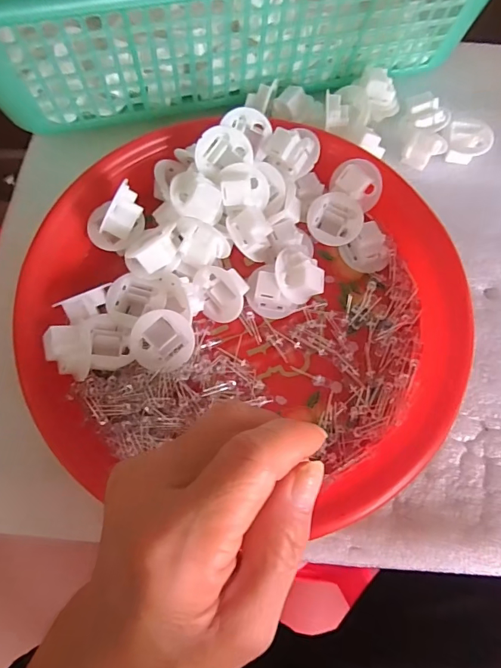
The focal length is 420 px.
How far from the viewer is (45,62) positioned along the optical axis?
0.743ft

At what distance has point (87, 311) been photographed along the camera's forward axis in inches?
8.84

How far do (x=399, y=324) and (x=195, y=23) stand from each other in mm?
201

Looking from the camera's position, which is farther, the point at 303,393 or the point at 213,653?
the point at 303,393

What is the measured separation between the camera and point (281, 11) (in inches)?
9.10

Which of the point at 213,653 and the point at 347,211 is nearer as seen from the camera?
the point at 213,653

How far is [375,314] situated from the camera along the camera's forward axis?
24.6 cm

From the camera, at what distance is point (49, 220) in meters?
0.230

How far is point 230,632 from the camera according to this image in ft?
0.442

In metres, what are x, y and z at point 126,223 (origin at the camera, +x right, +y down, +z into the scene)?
(-0.068, -0.061, 0.230)

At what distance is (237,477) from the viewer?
5.28 inches

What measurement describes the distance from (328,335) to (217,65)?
178mm

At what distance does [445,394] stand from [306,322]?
0.083 meters

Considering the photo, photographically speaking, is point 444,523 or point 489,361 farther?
point 489,361

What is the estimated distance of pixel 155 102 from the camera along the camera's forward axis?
0.275 meters

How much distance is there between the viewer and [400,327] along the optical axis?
0.245 m

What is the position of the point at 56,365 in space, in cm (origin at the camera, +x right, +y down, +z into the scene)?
(-10.1, 1.7, 21.6)

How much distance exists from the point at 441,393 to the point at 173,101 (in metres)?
0.250

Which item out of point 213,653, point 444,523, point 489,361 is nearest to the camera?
point 213,653

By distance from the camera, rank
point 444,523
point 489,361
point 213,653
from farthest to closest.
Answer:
point 489,361 > point 444,523 > point 213,653

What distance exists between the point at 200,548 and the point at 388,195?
0.222 metres

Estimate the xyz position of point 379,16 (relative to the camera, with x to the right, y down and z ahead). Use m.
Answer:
(0.077, -0.190, 0.250)

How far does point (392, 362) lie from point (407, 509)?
79 millimetres
